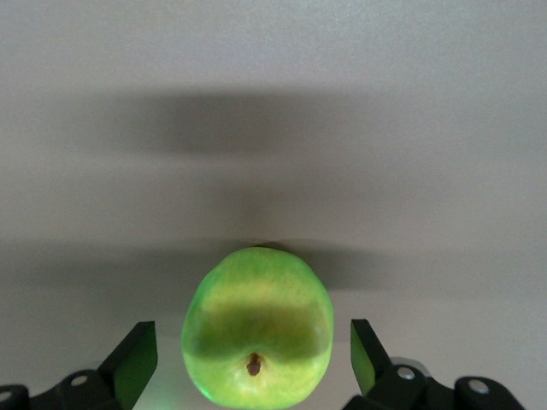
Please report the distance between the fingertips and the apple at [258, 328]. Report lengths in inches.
0.6

